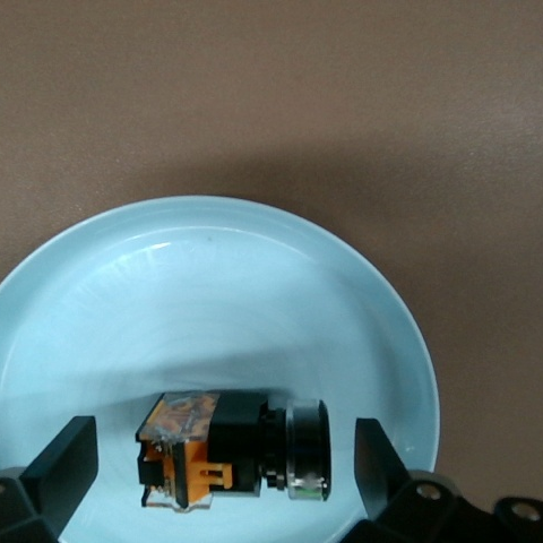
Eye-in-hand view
Q1. Can you say whether moving the gripper left would take it away from the blue plate at x=59, y=318?
A1. no

Q2. Horizontal direction for moving the orange switch at x=229, y=447 to the blue plate at x=59, y=318? (left/right)
A2. left

Q3. To get to the blue plate at x=59, y=318, does the orange switch at x=229, y=447 need to travel up or down in the frame?
A3. up

